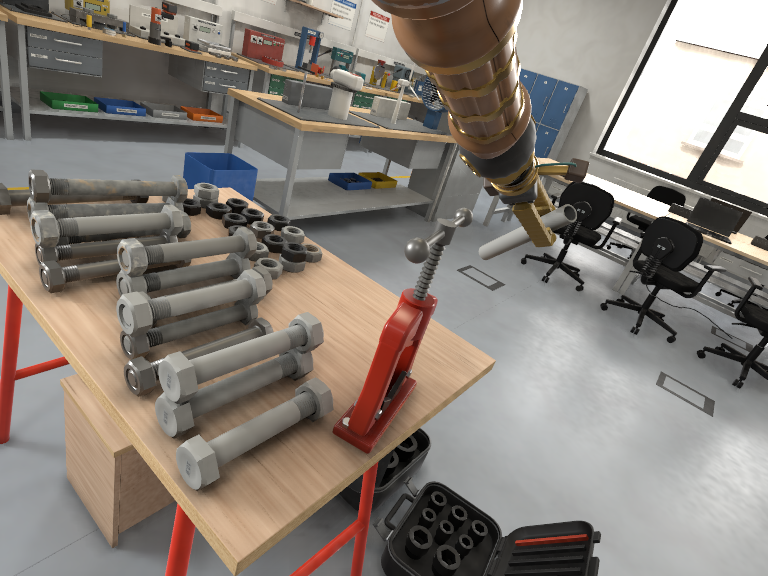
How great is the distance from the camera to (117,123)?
14.831 feet

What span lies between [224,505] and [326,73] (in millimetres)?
6447

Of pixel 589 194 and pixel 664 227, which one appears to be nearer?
pixel 664 227

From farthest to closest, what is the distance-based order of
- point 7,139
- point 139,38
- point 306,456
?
point 139,38, point 7,139, point 306,456

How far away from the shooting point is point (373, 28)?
656.6 cm

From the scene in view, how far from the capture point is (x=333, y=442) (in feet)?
2.35

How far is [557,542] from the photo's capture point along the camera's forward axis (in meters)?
1.42

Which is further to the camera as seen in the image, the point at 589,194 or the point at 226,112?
the point at 226,112

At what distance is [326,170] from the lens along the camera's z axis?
5228mm

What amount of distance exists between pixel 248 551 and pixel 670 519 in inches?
83.08

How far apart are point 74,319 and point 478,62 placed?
0.79m

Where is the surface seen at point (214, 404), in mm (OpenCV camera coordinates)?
(-247, 170, 670)

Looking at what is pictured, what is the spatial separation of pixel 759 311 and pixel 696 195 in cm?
357.4

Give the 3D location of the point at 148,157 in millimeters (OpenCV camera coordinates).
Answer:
(-2026, -1123, 3951)

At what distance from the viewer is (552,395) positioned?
254.4 centimetres

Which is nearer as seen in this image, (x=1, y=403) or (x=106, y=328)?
(x=106, y=328)

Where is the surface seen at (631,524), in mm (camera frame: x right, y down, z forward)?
(1014, 969, 1882)

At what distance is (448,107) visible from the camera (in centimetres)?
42.4

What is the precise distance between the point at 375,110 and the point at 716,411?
10.820 ft

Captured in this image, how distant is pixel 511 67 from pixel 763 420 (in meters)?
3.71

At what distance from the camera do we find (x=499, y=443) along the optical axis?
2.08 m

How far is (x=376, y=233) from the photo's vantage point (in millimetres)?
3941

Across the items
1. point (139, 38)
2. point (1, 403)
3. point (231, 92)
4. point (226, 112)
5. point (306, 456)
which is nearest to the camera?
point (306, 456)
